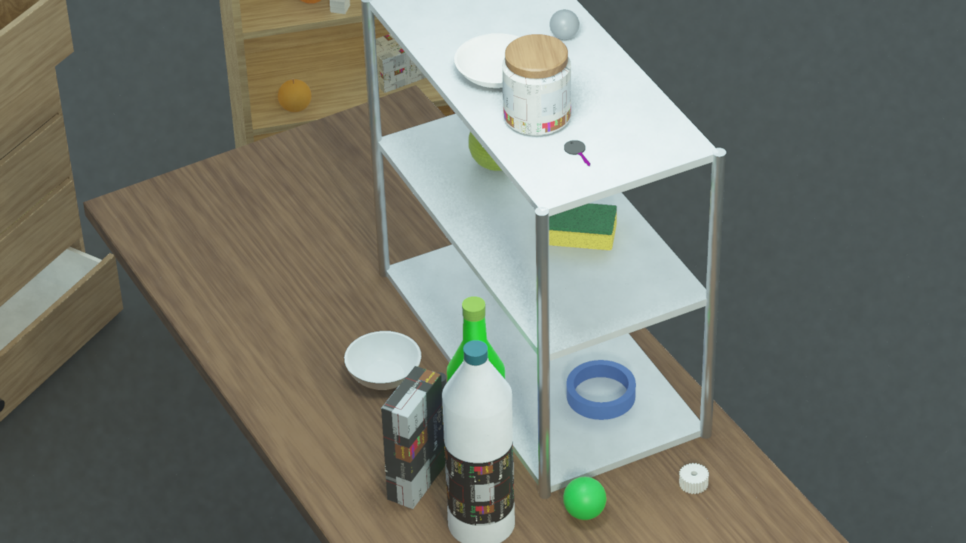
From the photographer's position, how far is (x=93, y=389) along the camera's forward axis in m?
4.474

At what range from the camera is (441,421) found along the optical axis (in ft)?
10.979

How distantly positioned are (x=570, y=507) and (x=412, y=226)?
2.181 ft

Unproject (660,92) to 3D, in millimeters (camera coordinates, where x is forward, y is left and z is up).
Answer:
(3221, -228, 230)

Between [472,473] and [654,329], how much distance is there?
1.404 metres

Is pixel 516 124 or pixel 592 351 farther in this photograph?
pixel 592 351

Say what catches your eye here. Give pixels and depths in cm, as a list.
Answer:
- bowl (382, 359): 356.3 cm
- jar (536, 84): 309.9 cm

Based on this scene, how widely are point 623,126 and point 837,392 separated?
4.560ft

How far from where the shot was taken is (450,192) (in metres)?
3.456

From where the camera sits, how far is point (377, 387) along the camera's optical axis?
3491 mm

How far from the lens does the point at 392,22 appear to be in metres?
3.354

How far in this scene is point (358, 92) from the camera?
186.77 inches

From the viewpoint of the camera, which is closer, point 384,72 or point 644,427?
point 644,427

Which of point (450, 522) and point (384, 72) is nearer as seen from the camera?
point (450, 522)

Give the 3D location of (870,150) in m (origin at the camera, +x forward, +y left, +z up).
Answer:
(4.948, -0.763, 0.238)

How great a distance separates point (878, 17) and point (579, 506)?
2288 mm

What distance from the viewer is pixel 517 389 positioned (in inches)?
137.79

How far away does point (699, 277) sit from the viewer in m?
4.667
